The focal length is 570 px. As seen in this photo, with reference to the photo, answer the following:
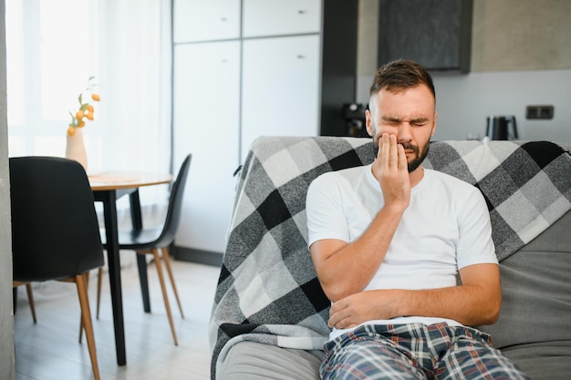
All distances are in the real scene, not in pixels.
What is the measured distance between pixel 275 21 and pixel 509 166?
2.45 metres

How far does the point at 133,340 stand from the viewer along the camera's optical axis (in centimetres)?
272

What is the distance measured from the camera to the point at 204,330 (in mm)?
2881

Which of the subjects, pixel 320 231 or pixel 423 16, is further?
pixel 423 16

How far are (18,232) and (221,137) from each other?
6.83 feet

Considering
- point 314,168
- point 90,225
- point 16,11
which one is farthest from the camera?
point 16,11

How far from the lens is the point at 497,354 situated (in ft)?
4.15

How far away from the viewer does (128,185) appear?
7.98 feet

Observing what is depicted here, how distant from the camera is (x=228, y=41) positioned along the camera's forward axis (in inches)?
157

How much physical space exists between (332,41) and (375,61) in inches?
18.3

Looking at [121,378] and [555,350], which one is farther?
[121,378]

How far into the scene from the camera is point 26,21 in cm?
317

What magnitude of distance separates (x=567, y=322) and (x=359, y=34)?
3018mm

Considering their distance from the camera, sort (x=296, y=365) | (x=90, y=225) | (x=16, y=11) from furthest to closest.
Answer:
(x=16, y=11), (x=90, y=225), (x=296, y=365)

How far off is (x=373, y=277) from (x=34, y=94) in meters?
2.57

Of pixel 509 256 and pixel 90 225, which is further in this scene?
pixel 90 225

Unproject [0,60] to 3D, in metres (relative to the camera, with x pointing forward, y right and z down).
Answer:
(1.78, -0.89, -0.40)

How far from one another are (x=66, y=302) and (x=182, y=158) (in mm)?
1421

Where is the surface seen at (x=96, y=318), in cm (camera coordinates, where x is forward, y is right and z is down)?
(299, -99, 67)

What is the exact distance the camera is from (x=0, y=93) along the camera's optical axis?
178cm

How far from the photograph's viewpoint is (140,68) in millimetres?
3967

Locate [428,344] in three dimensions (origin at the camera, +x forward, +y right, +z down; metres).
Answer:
(1.32, 0.33, 0.36)

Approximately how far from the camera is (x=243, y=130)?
13.0 feet
